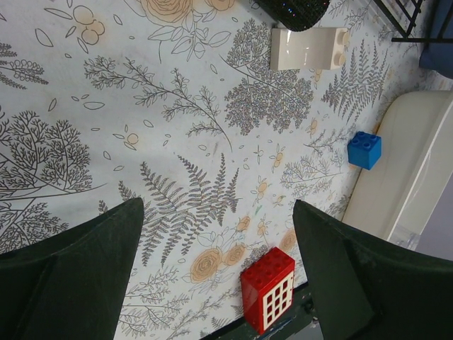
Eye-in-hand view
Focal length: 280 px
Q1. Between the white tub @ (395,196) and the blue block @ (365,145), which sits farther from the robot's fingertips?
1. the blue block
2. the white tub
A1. 2

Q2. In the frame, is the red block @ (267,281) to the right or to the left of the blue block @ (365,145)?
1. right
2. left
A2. 2

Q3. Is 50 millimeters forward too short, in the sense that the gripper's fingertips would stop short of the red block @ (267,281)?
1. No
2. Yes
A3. 1

